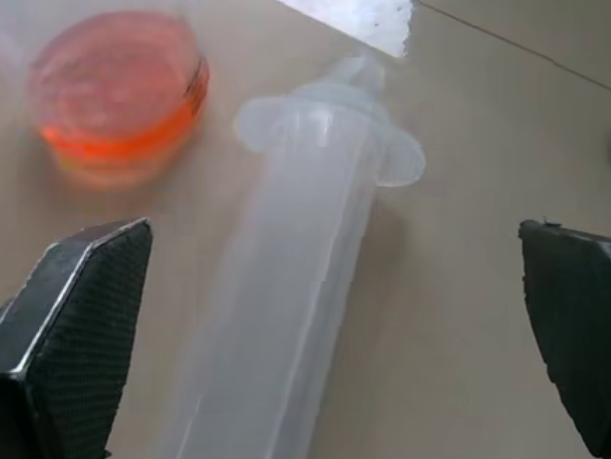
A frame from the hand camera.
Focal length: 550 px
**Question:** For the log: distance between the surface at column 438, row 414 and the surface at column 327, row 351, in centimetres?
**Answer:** 3.2 cm

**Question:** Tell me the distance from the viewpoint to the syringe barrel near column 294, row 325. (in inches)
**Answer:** 6.1 in

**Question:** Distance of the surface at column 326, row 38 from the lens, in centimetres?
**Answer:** 21.6 cm

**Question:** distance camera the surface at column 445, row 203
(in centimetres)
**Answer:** 17.5 cm

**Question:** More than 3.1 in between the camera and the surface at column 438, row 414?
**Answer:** Yes

